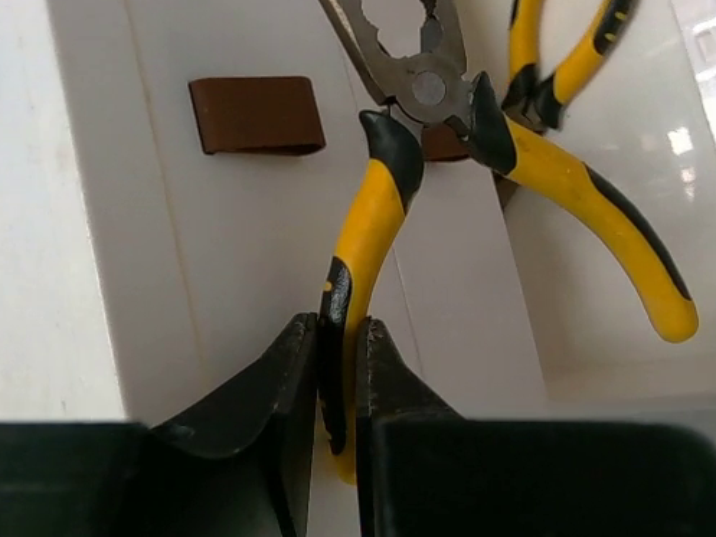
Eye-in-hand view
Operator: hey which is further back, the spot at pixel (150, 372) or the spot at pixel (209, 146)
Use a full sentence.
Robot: Of the spot at pixel (150, 372) and the spot at pixel (209, 146), the more remote from the camera is the spot at pixel (209, 146).
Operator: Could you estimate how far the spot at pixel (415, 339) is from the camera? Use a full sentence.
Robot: Relative to the camera, the spot at pixel (415, 339) sits at a depth of 0.183 m.
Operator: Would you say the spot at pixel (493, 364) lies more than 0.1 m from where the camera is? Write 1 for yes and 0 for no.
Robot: 1
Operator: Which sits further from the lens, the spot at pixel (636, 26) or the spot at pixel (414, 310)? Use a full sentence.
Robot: Between the spot at pixel (414, 310) and the spot at pixel (636, 26), the one lying at greater depth is the spot at pixel (636, 26).
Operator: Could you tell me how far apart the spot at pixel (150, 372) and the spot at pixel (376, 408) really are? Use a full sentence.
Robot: The spot at pixel (150, 372) and the spot at pixel (376, 408) are 0.059 m apart.
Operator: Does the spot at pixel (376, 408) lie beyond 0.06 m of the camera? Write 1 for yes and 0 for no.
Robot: 1
